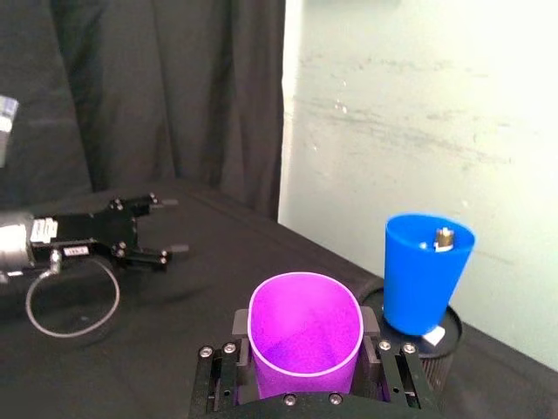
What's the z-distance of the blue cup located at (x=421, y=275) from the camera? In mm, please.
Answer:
237 mm
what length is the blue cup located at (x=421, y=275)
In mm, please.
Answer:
94 mm
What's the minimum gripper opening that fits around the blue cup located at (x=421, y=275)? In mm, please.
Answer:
52 mm
